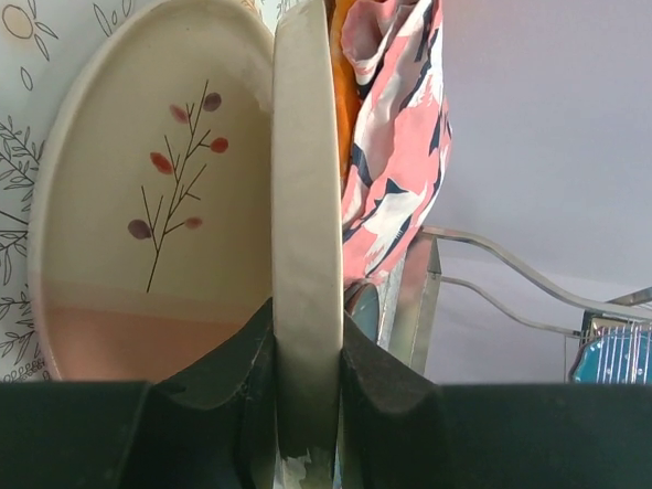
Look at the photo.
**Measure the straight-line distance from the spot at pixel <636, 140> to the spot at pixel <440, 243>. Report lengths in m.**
About 0.412 m.

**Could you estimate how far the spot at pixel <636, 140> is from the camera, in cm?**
About 60.2 cm.

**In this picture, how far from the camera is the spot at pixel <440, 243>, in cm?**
About 95.1 cm.

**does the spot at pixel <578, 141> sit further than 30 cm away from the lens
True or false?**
True.

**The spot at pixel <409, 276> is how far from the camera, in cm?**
About 56.1 cm.

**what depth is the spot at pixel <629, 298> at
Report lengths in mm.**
About 618 mm.

